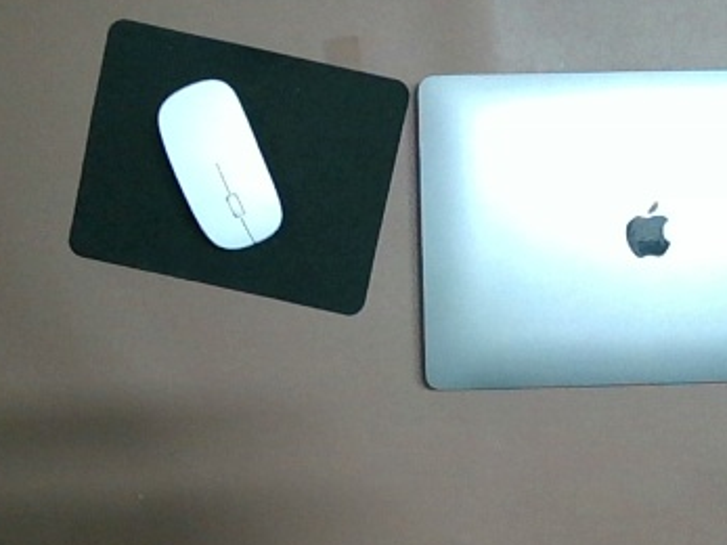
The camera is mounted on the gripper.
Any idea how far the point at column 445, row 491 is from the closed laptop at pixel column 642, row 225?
22.6 cm.

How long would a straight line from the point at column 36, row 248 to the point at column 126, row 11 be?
16.9 cm.

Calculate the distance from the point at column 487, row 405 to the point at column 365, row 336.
9.6 cm.

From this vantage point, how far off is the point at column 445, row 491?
55.4 cm.

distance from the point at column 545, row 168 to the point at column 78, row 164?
31.2 cm.

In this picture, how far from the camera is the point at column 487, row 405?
55.1 cm.

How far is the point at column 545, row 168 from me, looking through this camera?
53.9 cm.

